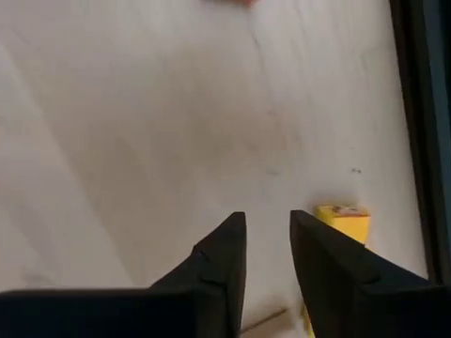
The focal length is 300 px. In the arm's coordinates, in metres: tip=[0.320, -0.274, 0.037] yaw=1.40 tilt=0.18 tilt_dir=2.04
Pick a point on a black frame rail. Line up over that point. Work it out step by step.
Black frame rail: at (424, 141)
Going straight down, the gripper lands at: (247, 189)
Offset right in the image: about 0.085 m
Offset up in the image: about 0.023 m
Image right, in the arm's axes = (cos(yaw), sin(yaw)) = (cos(1.40), sin(1.40)) = (0.170, 0.985)
Image up, in the arm's axes = (-sin(yaw), cos(yaw)) = (-0.985, 0.170)
Move = offset right * image right + offset up * image up = 0.085 * (0.170, 0.985) + 0.023 * (-0.985, 0.170) = (-0.008, 0.088) m
New position = tip + move = (0.320, -0.274) + (-0.008, 0.088) = (0.312, -0.186) m
Distance to move = sqrt((-0.008)^2 + 0.088^2) = 0.088 m
Lined up already (within 0.02 m)? 0.088 >= 0.02, so no
